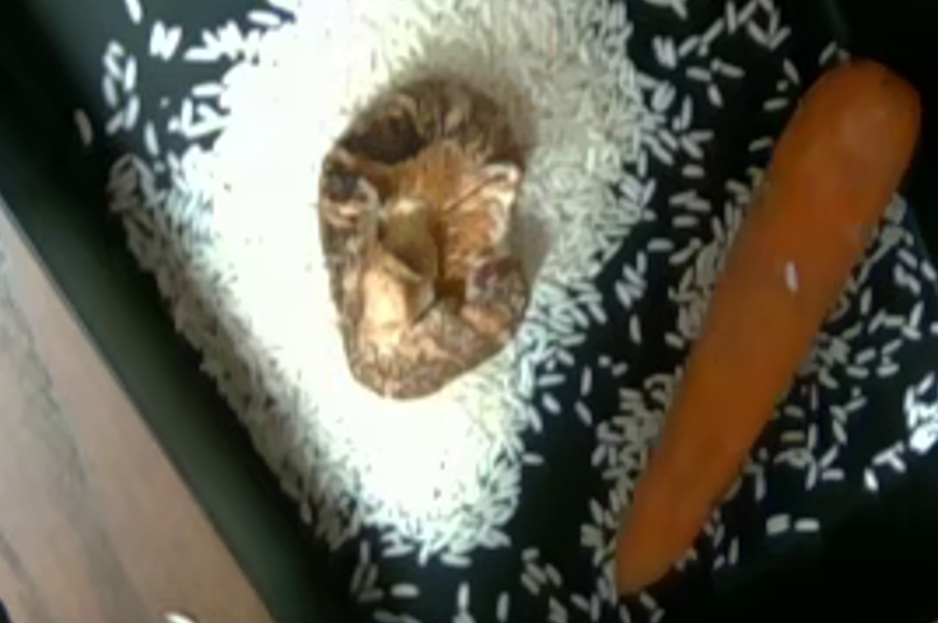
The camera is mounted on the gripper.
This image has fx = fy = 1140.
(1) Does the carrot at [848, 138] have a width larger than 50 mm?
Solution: no
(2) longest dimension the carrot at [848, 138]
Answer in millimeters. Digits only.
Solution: 134
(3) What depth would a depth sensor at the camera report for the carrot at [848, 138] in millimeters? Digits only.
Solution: 251
